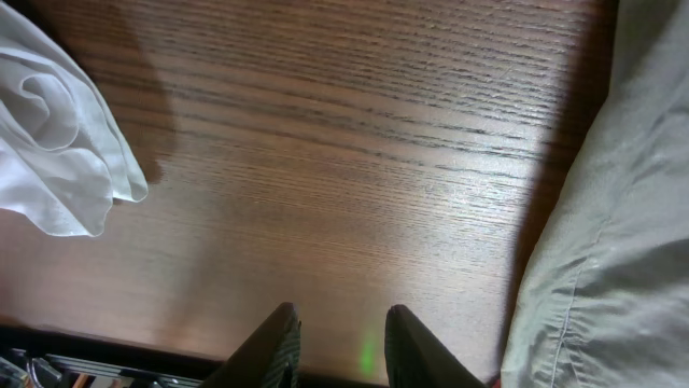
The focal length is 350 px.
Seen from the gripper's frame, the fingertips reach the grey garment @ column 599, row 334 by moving 14.8 cm to the right, 8.6 cm down and 7.7 cm forward.
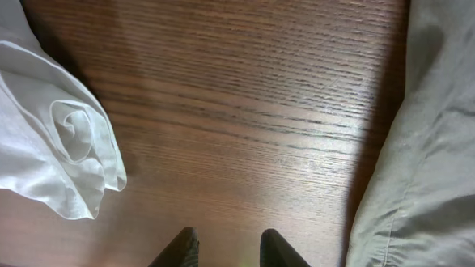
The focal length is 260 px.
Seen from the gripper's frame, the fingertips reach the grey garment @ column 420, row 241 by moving 13.9 cm to the right, 7.1 cm down and 7.2 cm forward.
